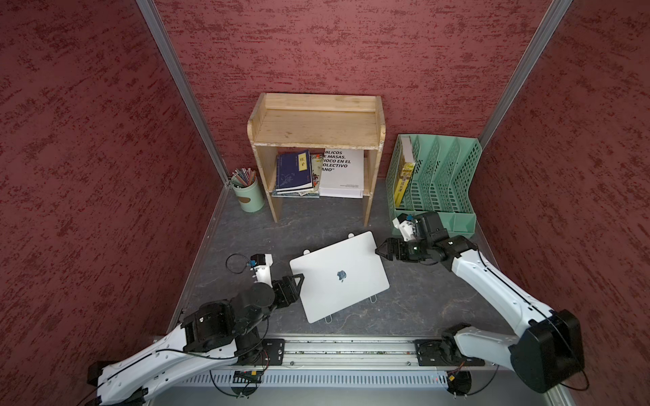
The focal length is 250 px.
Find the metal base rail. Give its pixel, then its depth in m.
(271, 361), 0.735 m
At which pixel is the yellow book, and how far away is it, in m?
(399, 197), 1.065 m
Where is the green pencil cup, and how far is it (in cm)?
(253, 202), 106.7 cm
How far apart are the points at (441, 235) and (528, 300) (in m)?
0.226
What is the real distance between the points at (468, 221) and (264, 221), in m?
0.868
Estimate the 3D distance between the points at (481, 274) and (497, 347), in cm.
15.9
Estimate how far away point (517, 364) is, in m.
0.449
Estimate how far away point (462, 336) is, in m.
0.637
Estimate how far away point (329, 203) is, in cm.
113.9
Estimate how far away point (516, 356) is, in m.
0.445
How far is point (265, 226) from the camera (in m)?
1.055
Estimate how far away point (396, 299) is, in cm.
86.6
